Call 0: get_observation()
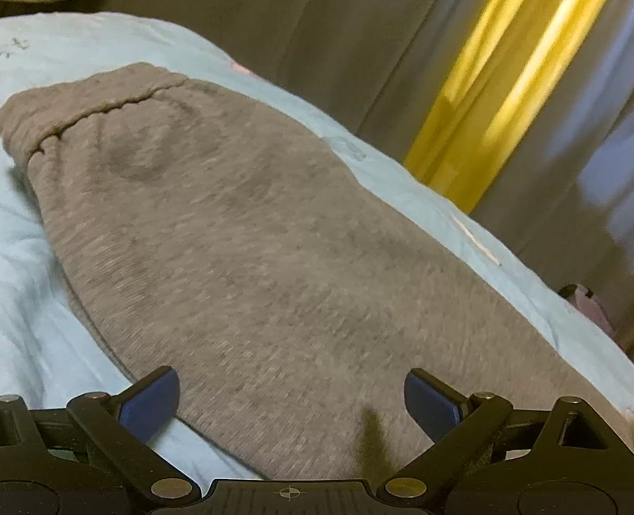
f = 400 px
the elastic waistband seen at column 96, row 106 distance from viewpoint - 0.190 metres.
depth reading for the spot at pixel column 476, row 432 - 0.079 metres.
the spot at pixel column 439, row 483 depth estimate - 0.062 metres.
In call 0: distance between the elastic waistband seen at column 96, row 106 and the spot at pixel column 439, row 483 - 0.233 metres.
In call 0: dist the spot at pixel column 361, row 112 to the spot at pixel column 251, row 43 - 0.404 metres.
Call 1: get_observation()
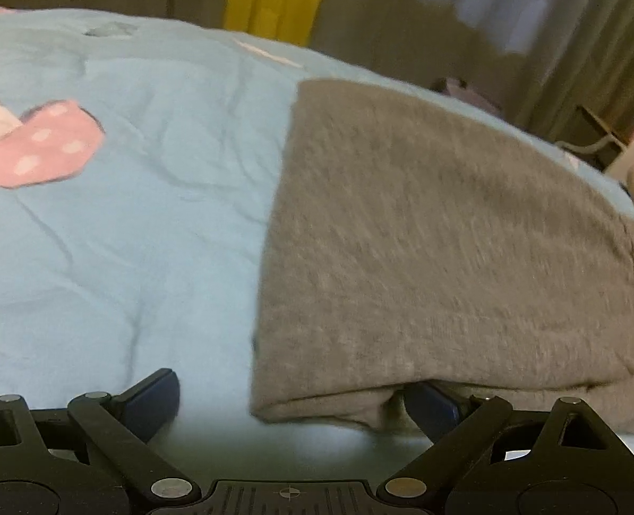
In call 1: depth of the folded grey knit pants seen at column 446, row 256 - 0.213 metres.
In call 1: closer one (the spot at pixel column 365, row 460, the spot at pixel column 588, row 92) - The spot at pixel column 365, row 460.
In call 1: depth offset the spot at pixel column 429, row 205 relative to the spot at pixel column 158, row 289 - 0.047 metres.
